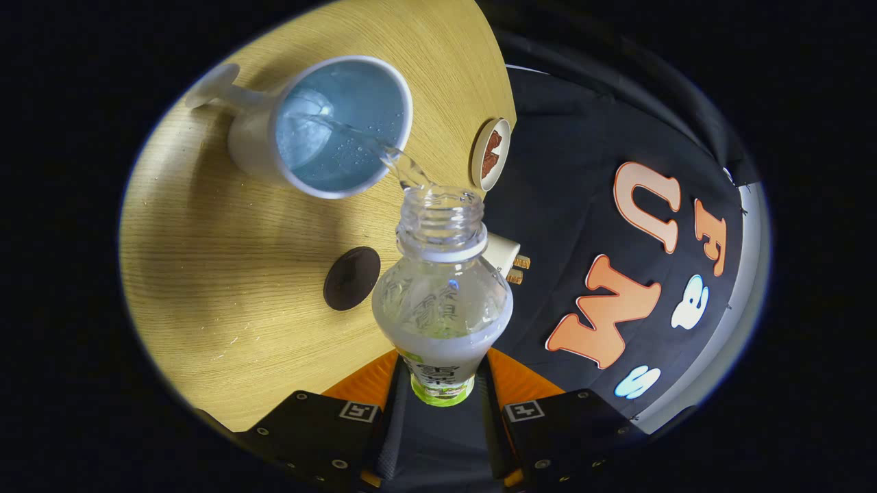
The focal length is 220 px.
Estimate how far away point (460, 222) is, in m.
0.07
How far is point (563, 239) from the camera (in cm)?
59.0
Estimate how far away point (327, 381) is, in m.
0.32
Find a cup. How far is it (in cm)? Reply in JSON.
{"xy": [329, 127], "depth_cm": 13.2}
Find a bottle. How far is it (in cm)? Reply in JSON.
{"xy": [442, 301], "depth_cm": 7.9}
